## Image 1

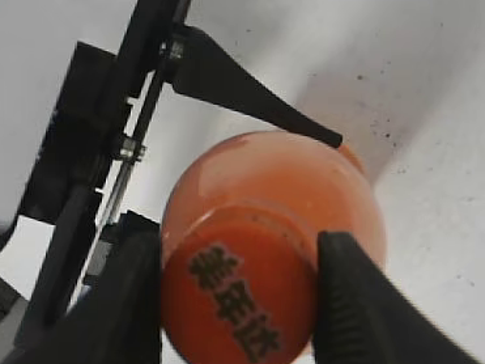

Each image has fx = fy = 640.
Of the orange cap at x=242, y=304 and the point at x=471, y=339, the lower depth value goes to the orange cap at x=242, y=304.
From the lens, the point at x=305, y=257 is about 11.6 cm away.
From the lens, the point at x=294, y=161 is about 15.8 cm away.
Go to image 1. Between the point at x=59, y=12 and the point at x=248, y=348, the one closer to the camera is the point at x=248, y=348.
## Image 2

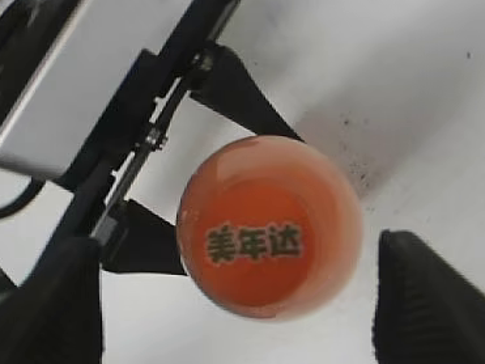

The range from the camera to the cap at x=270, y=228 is 15.1 cm.
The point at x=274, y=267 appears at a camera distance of 15.0 cm.
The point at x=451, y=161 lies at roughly 38.3 cm from the camera.
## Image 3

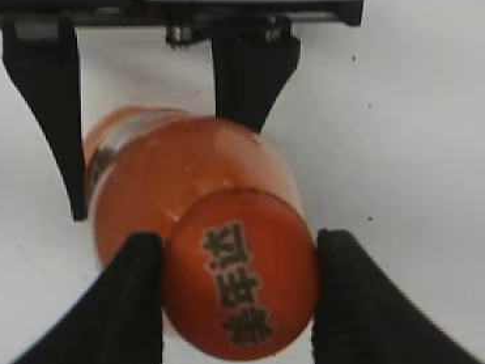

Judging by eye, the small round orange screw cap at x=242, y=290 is 11.7 cm from the camera.
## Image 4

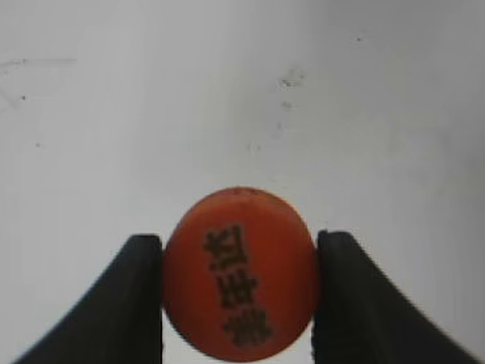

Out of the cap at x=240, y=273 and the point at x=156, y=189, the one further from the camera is the point at x=156, y=189.
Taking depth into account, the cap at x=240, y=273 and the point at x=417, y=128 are 12.0 cm apart.
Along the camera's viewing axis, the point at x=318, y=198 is 21.9 cm out.
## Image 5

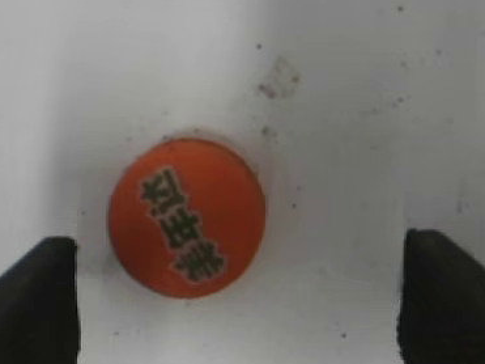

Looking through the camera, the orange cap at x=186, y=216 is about 11.3 cm away.
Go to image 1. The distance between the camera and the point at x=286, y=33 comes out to 34.9 cm.
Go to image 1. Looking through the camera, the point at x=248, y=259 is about 11.4 cm away.
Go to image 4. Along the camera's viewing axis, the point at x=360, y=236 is 21.9 cm out.
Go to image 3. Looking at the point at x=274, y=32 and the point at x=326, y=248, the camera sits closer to the point at x=326, y=248.
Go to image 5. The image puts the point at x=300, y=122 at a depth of 12.0 cm.
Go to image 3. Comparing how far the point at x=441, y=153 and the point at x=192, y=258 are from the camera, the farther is the point at x=441, y=153.
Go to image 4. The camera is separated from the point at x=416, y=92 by 21.3 cm.
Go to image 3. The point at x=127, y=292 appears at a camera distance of 9.5 cm.
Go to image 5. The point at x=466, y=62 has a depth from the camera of 11.6 cm.
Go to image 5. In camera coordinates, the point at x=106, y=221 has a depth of 12.8 cm.
